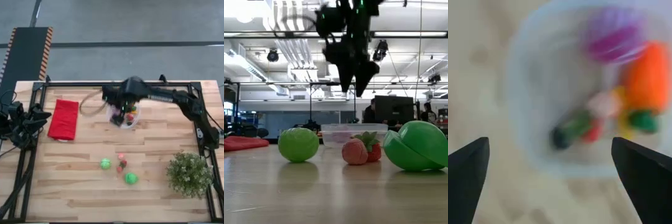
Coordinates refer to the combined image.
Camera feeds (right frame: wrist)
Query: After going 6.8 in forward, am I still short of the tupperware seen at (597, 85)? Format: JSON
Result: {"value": false}
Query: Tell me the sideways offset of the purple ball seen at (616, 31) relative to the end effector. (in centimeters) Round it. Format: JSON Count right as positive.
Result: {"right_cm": 7}
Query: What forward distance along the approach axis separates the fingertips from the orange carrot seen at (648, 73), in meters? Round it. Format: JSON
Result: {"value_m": 0.10}
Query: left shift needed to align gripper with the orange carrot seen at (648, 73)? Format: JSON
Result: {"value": false}
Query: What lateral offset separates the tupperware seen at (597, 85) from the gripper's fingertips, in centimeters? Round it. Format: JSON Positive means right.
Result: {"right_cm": 6}
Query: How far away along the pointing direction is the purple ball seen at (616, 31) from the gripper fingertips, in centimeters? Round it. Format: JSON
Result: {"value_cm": 13}
